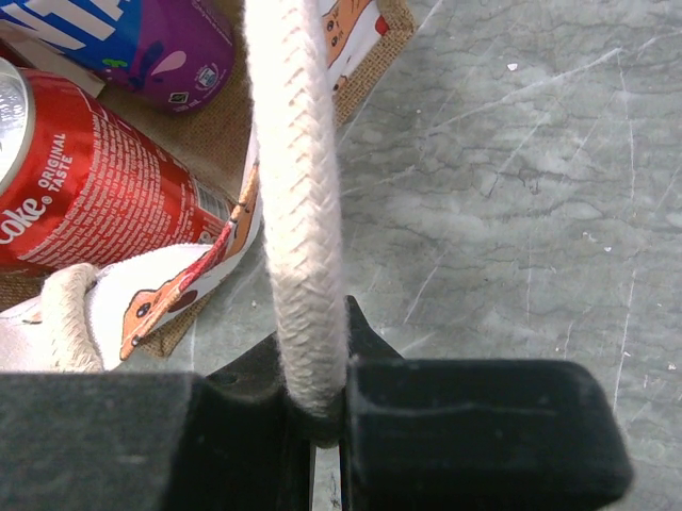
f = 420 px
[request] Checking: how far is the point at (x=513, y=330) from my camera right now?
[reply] 191 mm
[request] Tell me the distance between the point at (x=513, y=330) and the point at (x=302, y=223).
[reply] 167 mm
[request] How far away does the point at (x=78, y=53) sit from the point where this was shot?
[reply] 161 mm
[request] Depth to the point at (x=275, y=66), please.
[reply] 47 mm
